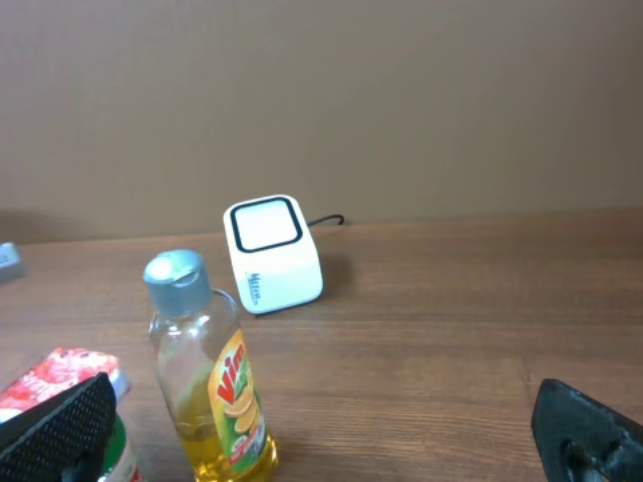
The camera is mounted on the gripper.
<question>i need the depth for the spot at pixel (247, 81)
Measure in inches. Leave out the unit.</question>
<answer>22.6</answer>
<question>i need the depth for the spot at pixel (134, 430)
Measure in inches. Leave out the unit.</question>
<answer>13.5</answer>
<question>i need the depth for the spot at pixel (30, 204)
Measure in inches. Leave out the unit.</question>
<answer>28.7</answer>
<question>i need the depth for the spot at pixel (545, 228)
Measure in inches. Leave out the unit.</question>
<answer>21.6</answer>
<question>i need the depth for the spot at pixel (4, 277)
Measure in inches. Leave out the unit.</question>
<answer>10.5</answer>
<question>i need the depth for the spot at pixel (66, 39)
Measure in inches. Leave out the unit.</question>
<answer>23.2</answer>
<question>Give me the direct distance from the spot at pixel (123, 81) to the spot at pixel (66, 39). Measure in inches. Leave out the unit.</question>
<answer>3.6</answer>
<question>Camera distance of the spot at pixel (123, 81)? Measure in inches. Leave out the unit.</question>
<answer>23.7</answer>
